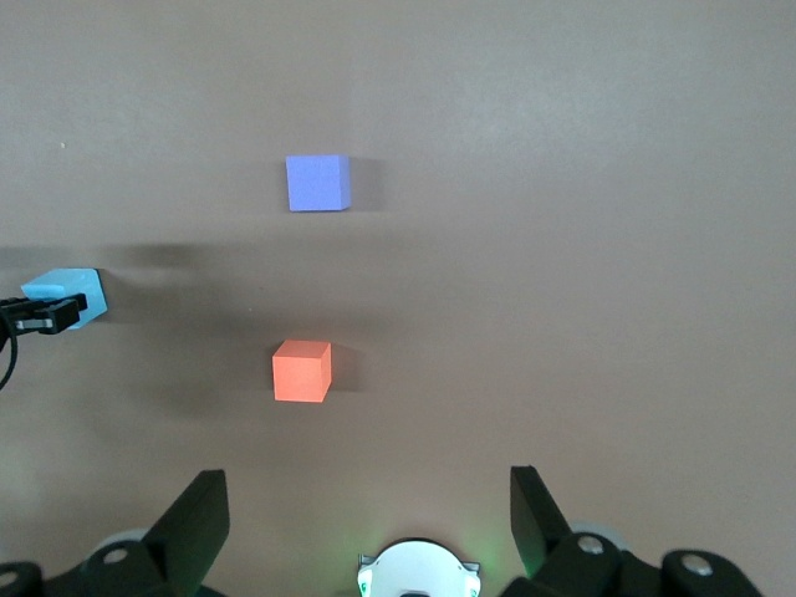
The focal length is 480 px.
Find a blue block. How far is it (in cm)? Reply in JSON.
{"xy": [319, 179], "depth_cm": 53.1}
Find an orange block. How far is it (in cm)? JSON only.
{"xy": [302, 361], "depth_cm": 59.7}
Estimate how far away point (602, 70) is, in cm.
52.9
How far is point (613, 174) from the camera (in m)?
0.560
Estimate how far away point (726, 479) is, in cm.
65.9
